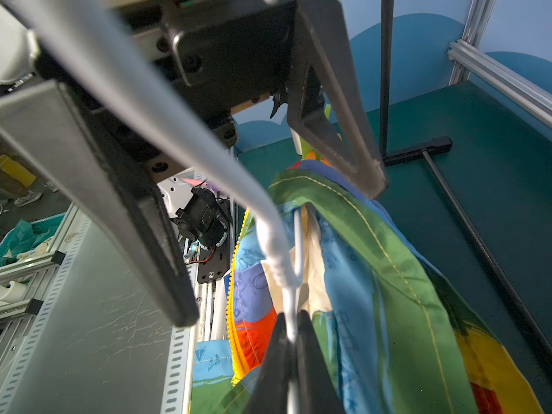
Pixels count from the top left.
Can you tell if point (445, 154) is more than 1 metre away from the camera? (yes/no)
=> no
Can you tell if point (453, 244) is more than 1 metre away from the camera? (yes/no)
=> no
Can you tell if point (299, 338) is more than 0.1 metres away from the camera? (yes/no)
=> no
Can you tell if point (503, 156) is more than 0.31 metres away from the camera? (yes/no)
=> yes
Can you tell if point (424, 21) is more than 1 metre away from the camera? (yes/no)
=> no
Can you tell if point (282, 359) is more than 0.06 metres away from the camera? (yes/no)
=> yes
